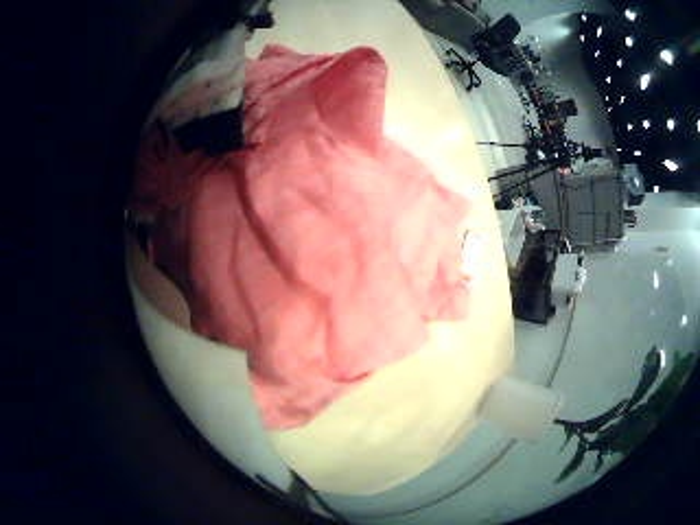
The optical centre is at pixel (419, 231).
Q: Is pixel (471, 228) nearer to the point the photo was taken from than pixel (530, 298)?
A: Yes
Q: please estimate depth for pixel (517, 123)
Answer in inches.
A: 110.3
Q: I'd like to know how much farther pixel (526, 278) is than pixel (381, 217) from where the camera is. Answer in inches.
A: 35.0
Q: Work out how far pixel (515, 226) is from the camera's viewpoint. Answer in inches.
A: 52.2
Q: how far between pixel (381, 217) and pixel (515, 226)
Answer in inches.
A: 58.3
